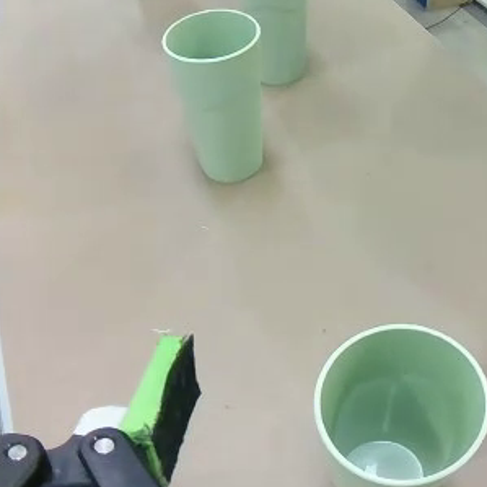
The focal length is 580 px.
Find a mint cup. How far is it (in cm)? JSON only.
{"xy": [271, 2], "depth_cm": 62.4}
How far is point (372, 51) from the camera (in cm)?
76.4
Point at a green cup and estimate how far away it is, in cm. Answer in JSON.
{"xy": [232, 80], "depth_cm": 50.5}
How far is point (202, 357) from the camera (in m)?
0.466
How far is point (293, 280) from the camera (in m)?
0.518
